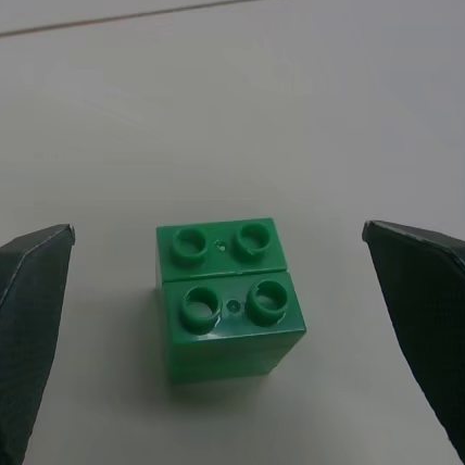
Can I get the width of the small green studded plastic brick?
About 3.1 centimeters.
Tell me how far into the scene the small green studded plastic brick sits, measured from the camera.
About 10.0 centimeters.
